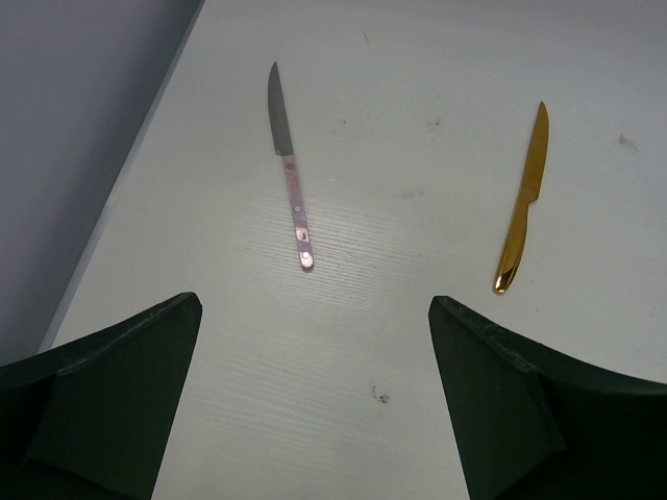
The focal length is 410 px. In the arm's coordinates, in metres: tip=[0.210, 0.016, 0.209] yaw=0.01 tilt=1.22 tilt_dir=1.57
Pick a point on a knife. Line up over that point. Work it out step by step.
Knife: at (536, 158)
Spot straight below the gripper: (321, 356)
Offset right in the image ~ 0.211 m
Offset up in the image ~ 0.190 m
Image right, in the arm's axes = (cos(yaw), sin(yaw)) = (cos(0.01), sin(0.01)) = (1.000, 0.010)
Image up, in the arm's axes = (-sin(yaw), cos(yaw)) = (-0.010, 1.000)
Move = offset right * image right + offset up * image up = 0.211 * (1.000, 0.010) + 0.190 * (-0.010, 1.000) = (0.209, 0.192) m
Target = tip + move = (0.210, 0.016) + (0.209, 0.192) = (0.419, 0.208) m
Length of the move = sqrt(0.209**2 + 0.192**2) = 0.284 m
Lined up before moving (within 0.02 m)? 0.284 >= 0.02, so no
